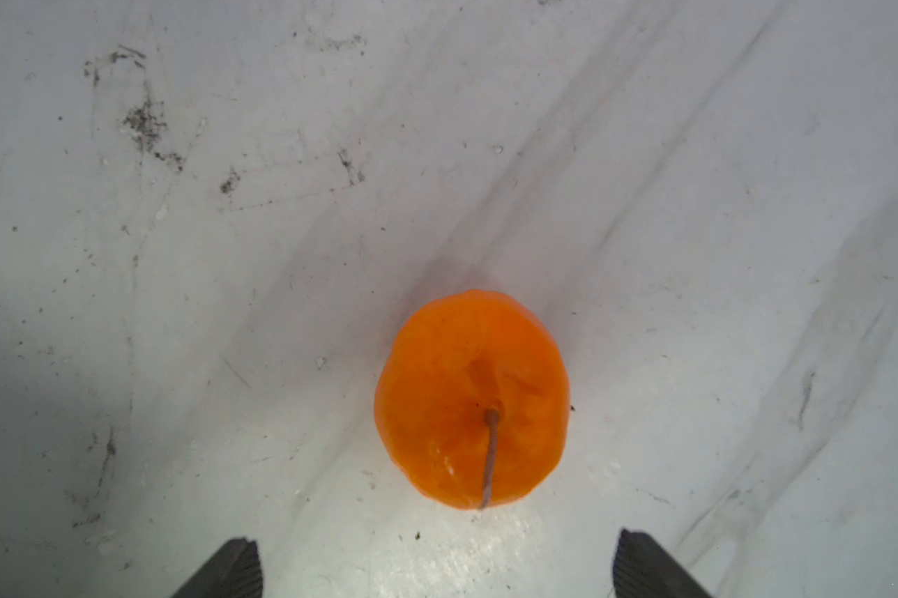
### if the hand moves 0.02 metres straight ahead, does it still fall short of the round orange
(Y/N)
Y

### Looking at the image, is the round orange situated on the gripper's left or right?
right

